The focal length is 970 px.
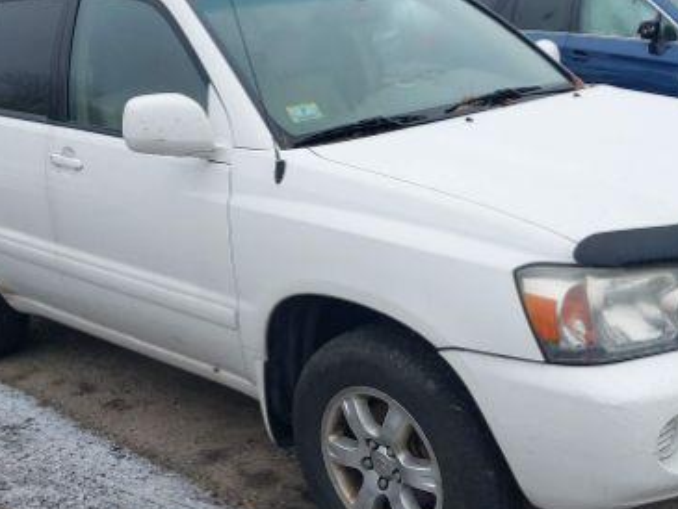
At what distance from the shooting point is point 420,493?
110 inches

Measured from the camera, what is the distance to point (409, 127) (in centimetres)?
315

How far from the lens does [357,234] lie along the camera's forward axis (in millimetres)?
2705

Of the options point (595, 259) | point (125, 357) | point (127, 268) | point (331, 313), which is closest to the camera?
point (595, 259)

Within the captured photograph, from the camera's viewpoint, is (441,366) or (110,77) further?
(110,77)

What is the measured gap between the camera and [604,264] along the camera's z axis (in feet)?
7.67

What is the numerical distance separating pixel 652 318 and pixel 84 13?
256cm

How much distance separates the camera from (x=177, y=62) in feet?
11.2

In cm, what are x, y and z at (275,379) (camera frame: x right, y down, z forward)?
(-21, 42, 321)

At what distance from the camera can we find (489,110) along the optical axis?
133 inches

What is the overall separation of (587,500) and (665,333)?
0.47m

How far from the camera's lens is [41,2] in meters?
4.13

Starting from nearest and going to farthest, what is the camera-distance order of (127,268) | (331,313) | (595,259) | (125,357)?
(595,259), (331,313), (127,268), (125,357)

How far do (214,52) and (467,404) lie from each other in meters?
1.47

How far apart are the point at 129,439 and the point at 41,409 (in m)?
0.60

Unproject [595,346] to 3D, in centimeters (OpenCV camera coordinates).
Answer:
(63, 23, 235)

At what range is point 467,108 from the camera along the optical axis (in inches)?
132

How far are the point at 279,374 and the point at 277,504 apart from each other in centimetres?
51

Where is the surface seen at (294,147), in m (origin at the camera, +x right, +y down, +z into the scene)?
(-0.14, -0.33, 3.03)

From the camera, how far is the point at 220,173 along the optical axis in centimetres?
316

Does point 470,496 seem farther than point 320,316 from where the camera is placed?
No

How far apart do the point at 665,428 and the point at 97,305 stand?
240 cm

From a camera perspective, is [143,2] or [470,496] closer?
[470,496]
